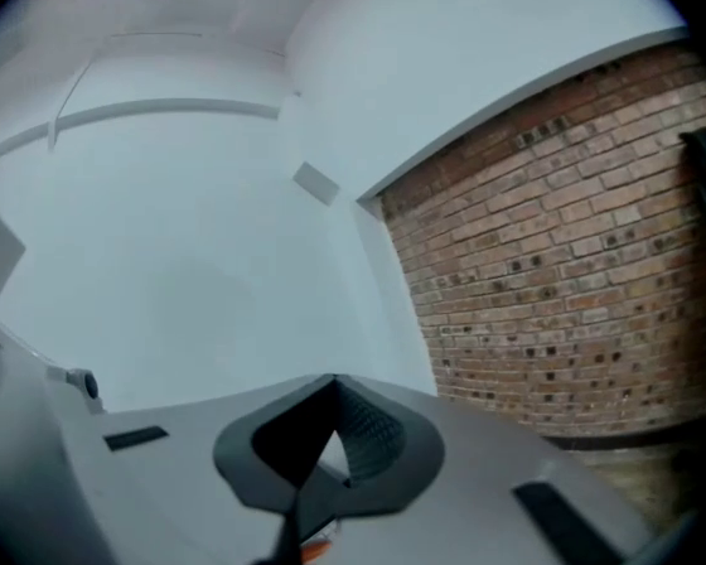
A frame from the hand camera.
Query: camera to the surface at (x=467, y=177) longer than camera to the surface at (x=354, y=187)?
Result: nope
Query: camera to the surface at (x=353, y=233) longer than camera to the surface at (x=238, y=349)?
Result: yep
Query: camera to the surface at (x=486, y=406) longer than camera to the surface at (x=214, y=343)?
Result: yep
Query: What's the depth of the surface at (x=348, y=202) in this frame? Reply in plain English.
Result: Looking through the camera, the surface at (x=348, y=202) is about 839 millimetres away.
